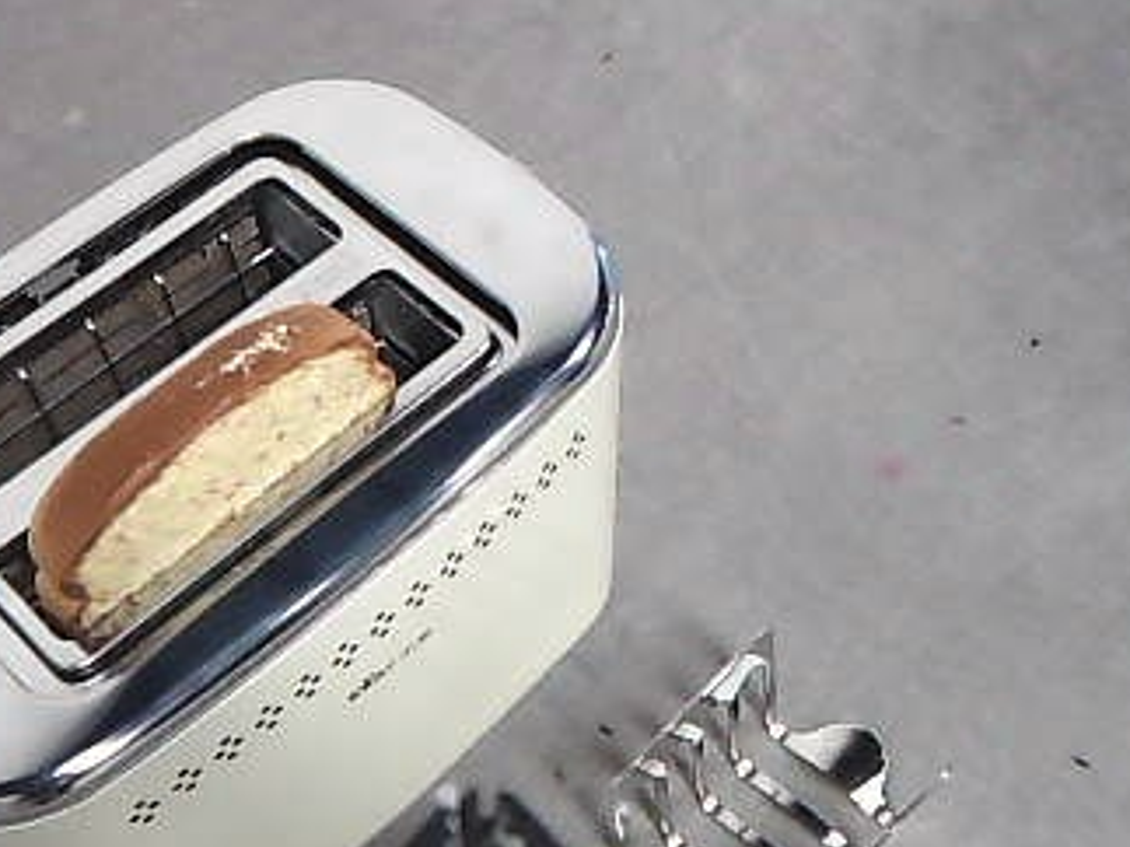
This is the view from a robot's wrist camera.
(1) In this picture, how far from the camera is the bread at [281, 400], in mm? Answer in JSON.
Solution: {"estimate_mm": 418}
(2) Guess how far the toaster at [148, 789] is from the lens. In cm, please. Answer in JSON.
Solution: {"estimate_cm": 41.0}
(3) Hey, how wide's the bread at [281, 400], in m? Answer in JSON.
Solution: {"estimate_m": 0.044}
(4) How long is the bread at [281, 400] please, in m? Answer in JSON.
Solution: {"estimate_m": 0.110}
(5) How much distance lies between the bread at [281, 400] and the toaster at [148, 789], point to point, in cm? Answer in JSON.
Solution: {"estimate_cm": 10.7}
